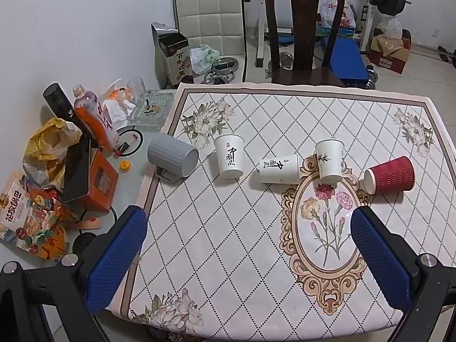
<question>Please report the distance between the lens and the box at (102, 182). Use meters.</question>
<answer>0.521 meters</answer>
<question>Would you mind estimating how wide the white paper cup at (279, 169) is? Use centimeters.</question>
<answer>6.1 centimeters</answer>
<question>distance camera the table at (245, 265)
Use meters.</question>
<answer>0.456 meters</answer>
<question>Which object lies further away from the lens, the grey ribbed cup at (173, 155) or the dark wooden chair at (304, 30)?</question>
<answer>the dark wooden chair</answer>
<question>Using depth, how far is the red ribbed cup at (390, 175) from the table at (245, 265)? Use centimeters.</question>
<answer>37.2 centimeters</answer>
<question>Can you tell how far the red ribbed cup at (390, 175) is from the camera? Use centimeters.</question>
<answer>49.2 centimeters</answer>
